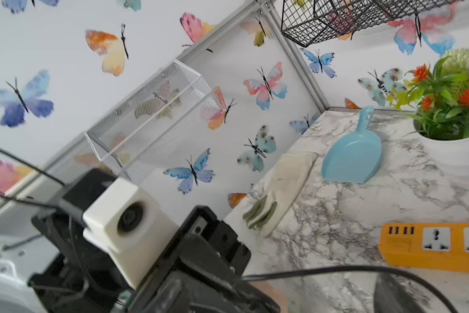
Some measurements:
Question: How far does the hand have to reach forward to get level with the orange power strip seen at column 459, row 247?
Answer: ~189 millimeters

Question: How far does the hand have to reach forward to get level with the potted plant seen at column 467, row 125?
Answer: ~272 millimeters

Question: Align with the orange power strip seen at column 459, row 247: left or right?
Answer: right

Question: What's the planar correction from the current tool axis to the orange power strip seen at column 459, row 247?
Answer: right: 232 millimeters, down: 182 millimeters

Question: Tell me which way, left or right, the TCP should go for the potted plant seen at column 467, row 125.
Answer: right

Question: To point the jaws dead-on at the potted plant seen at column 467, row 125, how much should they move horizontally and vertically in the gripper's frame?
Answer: right: 257 millimeters, down: 62 millimeters

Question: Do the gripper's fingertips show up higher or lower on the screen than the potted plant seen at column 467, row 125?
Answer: lower

